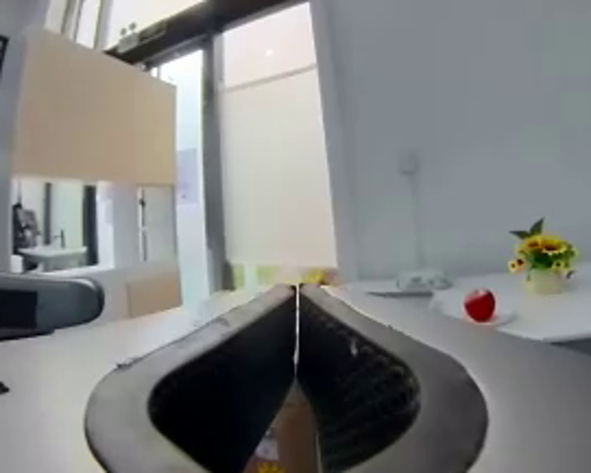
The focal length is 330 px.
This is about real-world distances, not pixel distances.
Between the point at column 280, row 234 and the point at column 225, row 96, the distance is 1.06 meters.
Between the point at column 230, row 18 and the point at column 134, row 57, the distance is 1.10 meters.
Between the point at column 363, row 190 and the point at column 57, row 168, the distance is 1.37 meters.
The camera is separated from the point at column 230, row 18 by 2.00 meters.
The camera is separated from the point at column 374, row 103 by 1.41 meters.
